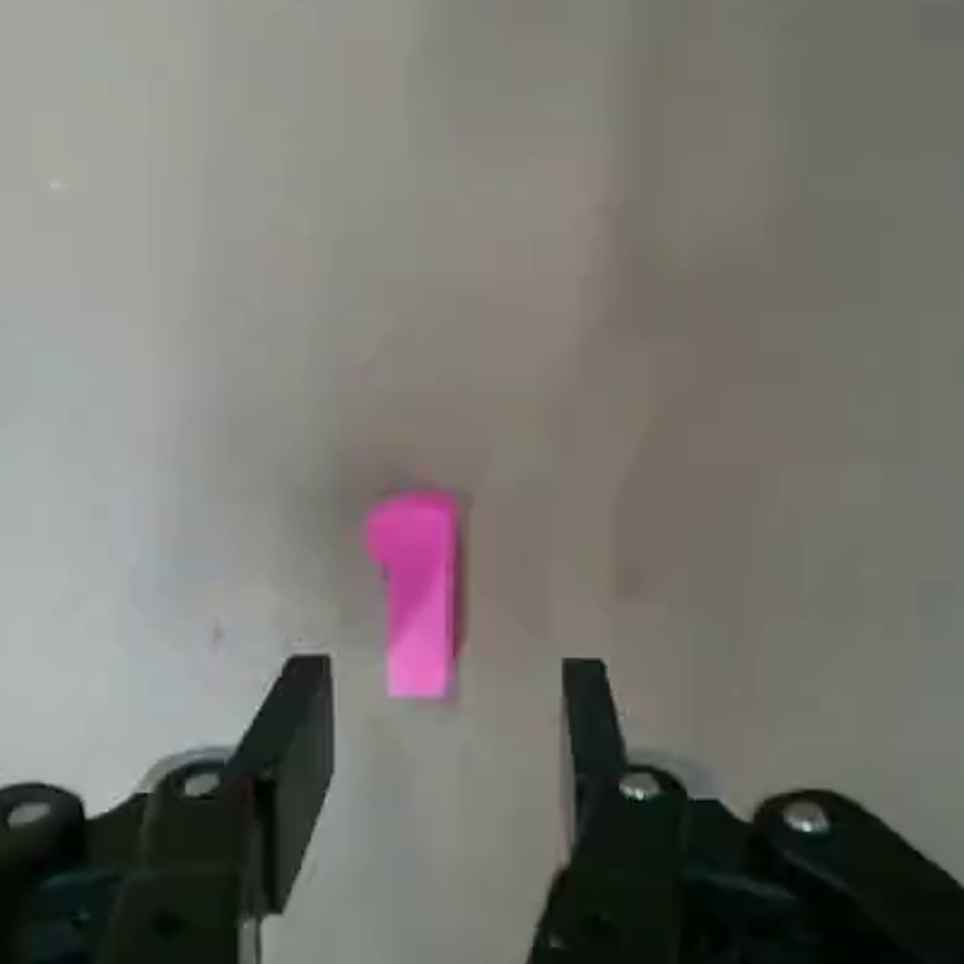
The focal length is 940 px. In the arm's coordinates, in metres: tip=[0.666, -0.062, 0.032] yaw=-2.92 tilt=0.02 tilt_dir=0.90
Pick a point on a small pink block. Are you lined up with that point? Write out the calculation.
Small pink block: at (410, 531)
Going straight down, the gripper lands at: (459, 645)
Gap right in the picture ≈ -0.009 m
Gap up in the picture ≈ 0.024 m
Picture right, in the arm's axes = (cos(yaw), sin(yaw)) = (cos(-2.92), sin(-2.92)) = (-0.976, -0.220)
Picture up, in the arm's axes = (-sin(yaw), cos(yaw)) = (0.220, -0.976)
Move = gap right × picture right + gap up × picture up = -0.009 × (-0.976, -0.220) + 0.024 × (0.220, -0.976) = (0.014, -0.021) m
Goal = tip + move = (0.666, -0.062) + (0.014, -0.021) = (0.680, -0.083) m
Length of the move = √(0.014² + (-0.021)²) = 0.025 m
Lined up (within 0.02 m)? 0.025 ≥ 0.02, so no
